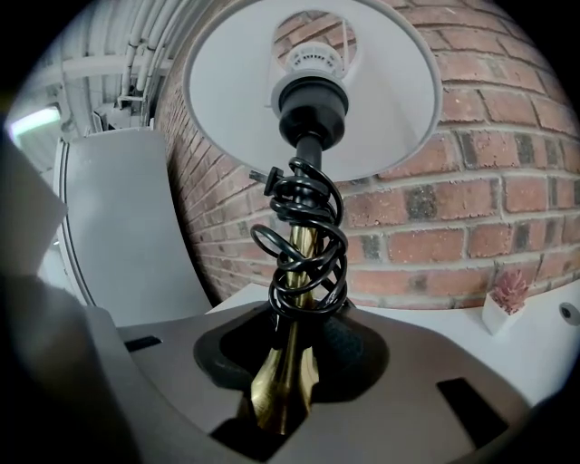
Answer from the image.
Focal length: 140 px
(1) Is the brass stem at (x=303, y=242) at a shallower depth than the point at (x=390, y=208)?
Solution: Yes.
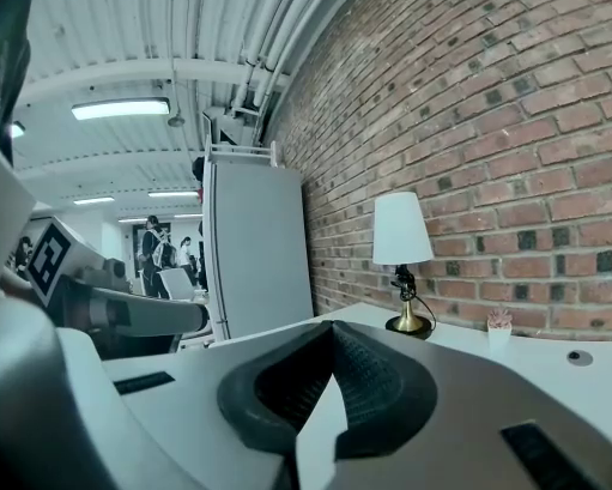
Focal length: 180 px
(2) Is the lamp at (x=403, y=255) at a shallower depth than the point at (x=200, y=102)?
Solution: Yes.
